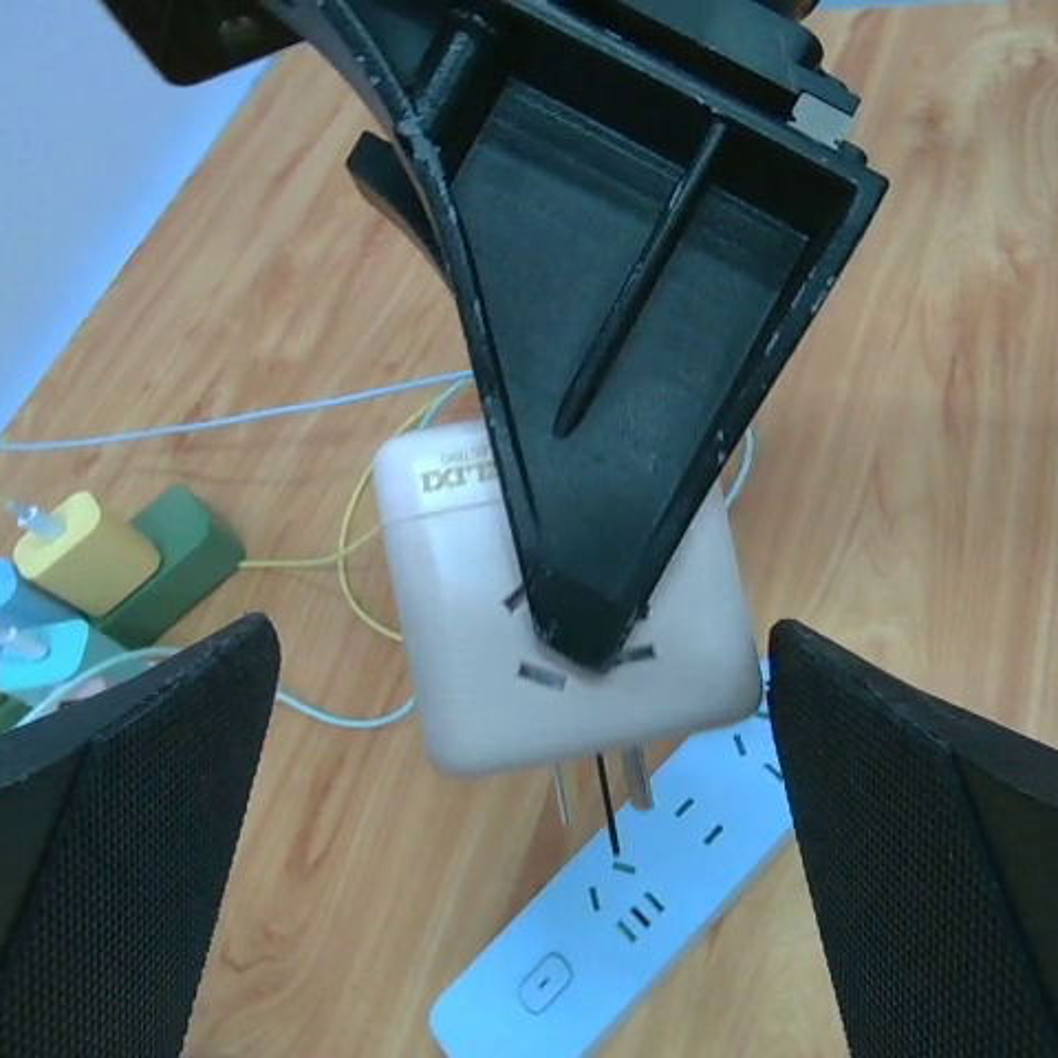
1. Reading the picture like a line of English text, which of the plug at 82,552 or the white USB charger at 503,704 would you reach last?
the white USB charger
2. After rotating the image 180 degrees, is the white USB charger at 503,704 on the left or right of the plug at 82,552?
left
